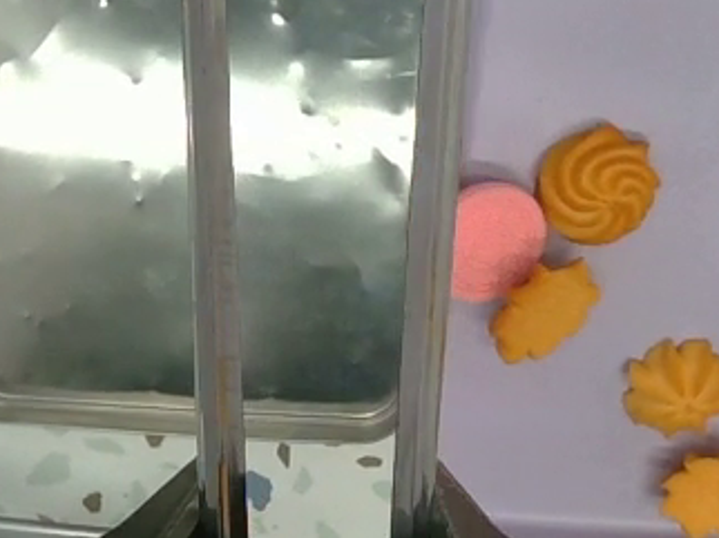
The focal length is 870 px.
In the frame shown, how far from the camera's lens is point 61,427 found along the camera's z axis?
1.178ft

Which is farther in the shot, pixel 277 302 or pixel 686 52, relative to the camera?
pixel 277 302

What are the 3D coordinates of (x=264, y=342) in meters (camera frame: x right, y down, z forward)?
(-0.037, 0.029, 0.338)

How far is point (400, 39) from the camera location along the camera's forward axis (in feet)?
0.948

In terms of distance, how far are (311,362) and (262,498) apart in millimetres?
74

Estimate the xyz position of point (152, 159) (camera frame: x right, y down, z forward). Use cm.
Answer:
(-7.2, -3.8, 30.8)

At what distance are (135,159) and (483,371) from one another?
0.498ft

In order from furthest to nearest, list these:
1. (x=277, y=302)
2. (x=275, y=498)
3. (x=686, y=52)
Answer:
(x=275, y=498)
(x=277, y=302)
(x=686, y=52)

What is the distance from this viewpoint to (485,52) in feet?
0.944

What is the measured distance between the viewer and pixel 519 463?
1.167 ft

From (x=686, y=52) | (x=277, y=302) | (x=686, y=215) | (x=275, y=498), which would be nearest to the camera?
(x=686, y=52)

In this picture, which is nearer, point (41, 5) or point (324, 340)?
point (41, 5)

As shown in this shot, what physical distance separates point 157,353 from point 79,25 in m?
0.125

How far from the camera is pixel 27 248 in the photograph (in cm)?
32.5

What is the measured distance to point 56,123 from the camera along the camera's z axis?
0.304 meters

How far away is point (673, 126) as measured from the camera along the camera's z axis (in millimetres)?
295

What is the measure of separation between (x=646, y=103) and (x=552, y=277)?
0.215 feet

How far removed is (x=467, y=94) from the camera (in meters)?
0.294

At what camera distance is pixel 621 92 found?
0.957 ft

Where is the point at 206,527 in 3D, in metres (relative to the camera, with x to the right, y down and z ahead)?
(-0.019, 0.032, 0.106)

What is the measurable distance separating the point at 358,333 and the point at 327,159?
7.0 centimetres

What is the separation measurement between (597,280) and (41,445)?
0.237 m

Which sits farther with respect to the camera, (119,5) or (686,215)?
(686,215)
